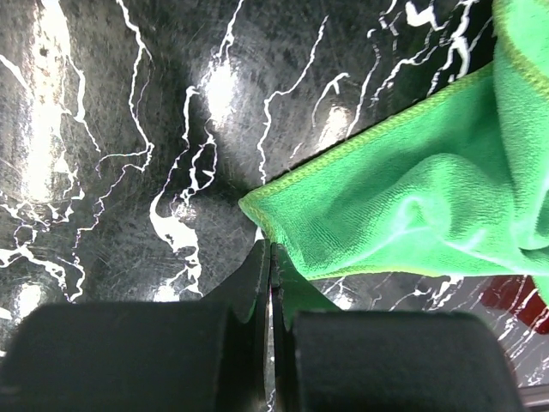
Identify whichever of the surface at (4, 106) and the surface at (281, 108) lies farther from the camera. surface at (281, 108)
The surface at (414, 33) or the surface at (114, 92), which one's closer? surface at (114, 92)
What's the length of the vector from the surface at (490, 287) to the surface at (244, 165)? I need it in cm. Just the number. 25.8
Along the viewing direction, how far away is the surface at (490, 287)? I need it in cm. Just the number. 29.0
Could you estimate how far the surface at (121, 32) is from the camera? I need it in cm. Just the number. 11.8
